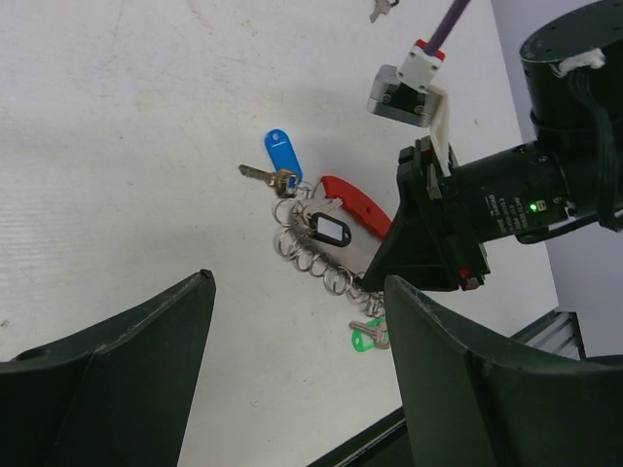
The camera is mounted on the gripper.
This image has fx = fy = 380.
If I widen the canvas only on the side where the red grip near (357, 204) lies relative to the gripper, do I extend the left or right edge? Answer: right
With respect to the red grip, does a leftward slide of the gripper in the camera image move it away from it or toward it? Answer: away from it
